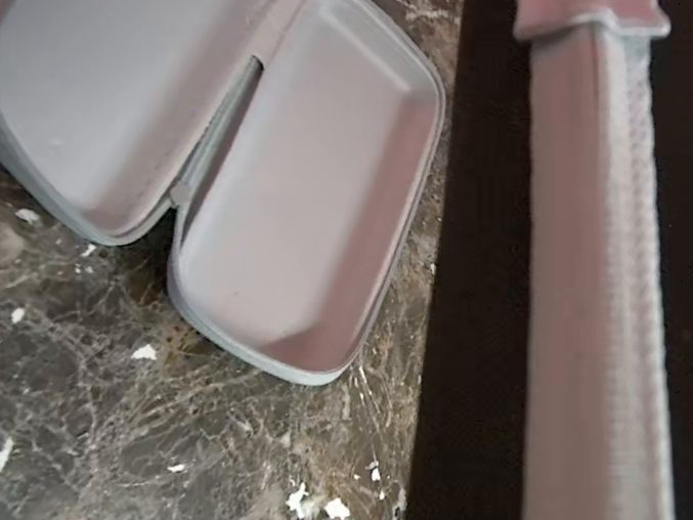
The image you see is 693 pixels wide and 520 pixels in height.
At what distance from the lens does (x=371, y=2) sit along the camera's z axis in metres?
0.357

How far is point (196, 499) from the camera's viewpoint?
27.4cm

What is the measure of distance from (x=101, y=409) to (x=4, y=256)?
0.172 feet

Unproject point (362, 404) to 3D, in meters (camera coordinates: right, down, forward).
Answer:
(0.010, 0.065, 0.342)

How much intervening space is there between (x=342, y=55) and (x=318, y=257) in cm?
9.7

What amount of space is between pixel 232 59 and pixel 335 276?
0.094 meters

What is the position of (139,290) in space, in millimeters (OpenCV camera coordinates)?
(-67, 11, 272)

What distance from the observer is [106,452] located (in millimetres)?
254

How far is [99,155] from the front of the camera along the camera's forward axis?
9.60 inches

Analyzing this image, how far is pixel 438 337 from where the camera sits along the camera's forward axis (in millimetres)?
69

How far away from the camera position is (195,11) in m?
0.285

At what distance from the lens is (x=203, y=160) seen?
28.6 cm

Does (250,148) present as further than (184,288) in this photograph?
Yes

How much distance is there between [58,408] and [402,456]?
0.540 ft

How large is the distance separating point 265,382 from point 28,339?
8.8cm

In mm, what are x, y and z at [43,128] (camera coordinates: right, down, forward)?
(-75, -32, 218)

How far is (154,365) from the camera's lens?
27.2cm

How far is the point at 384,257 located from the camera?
33.0cm

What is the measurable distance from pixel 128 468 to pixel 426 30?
0.280 metres
